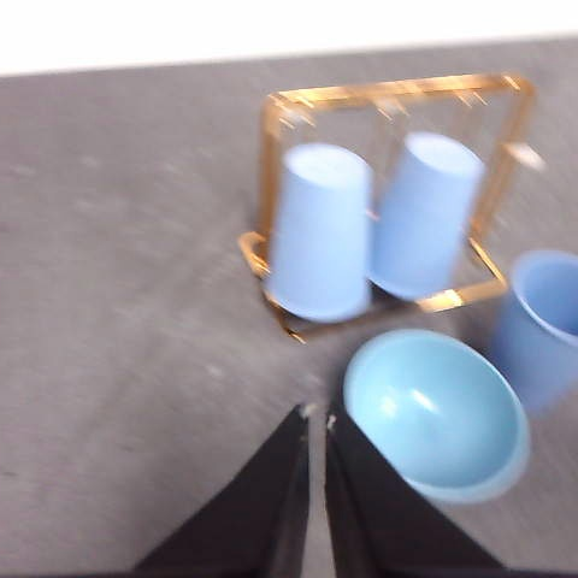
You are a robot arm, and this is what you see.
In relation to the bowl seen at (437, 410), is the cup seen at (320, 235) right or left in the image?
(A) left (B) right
A
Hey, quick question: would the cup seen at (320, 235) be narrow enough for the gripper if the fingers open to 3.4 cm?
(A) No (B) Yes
A
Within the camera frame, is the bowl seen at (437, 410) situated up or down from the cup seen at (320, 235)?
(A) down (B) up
A
